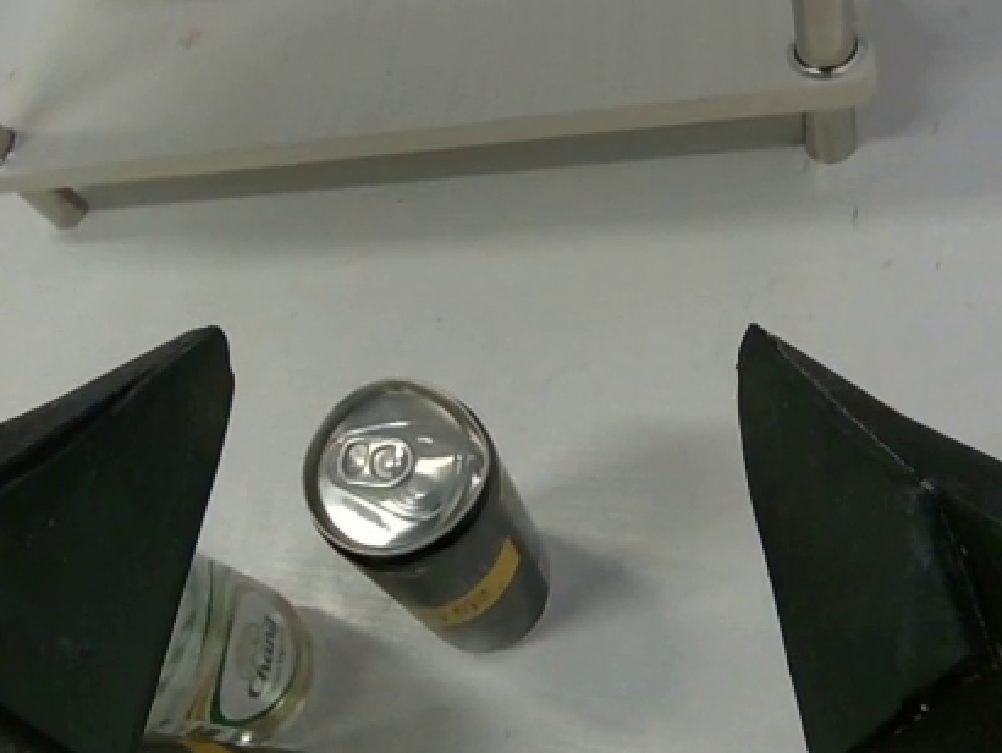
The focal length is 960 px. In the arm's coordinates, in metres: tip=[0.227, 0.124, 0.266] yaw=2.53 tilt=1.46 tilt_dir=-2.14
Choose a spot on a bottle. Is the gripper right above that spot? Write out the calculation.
Bottle: pixel (235, 680)
Going straight down, the gripper lands at: (725, 656)
Offset right in the picture ≈ -0.164 m
Offset up in the picture ≈ -0.013 m
Picture right, in the arm's axes = (cos(yaw), sin(yaw)) = (cos(2.53), sin(2.53)) = (-0.819, 0.574)
Picture up, in the arm's axes = (-sin(yaw), cos(yaw)) = (-0.574, -0.819)
Move = offset right × picture right + offset up × picture up = -0.164 × (-0.819, 0.574) + (-0.013) × (-0.574, -0.819) = (0.142, -0.083) m
Goal = tip + move = (0.227, 0.124) + (0.142, -0.083) = (0.369, 0.041) m
Distance to move = √(0.142² + (-0.083)²) = 0.164 m
Lined up (within 0.02 m)? 0.164 ≥ 0.02, so no
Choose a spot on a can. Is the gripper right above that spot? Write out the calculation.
Can: pixel (409, 492)
Going straight down, the gripper lands at: (725, 656)
Offset right in the picture ≈ -0.066 m
Offset up in the picture ≈ 0.022 m
Picture right, in the arm's axes = (cos(yaw), sin(yaw)) = (cos(2.53), sin(2.53)) = (-0.819, 0.574)
Picture up, in the arm's axes = (-sin(yaw), cos(yaw)) = (-0.574, -0.819)
Move = offset right × picture right + offset up × picture up = -0.066 × (-0.819, 0.574) + 0.022 × (-0.574, -0.819) = (0.041, -0.056) m
Goal = tip + move = (0.227, 0.124) + (0.041, -0.056) = (0.268, 0.068) m
Distance to move = √(0.041² + (-0.056)²) = 0.069 m
Lined up (within 0.02 m)? 0.069 ≥ 0.02, so no
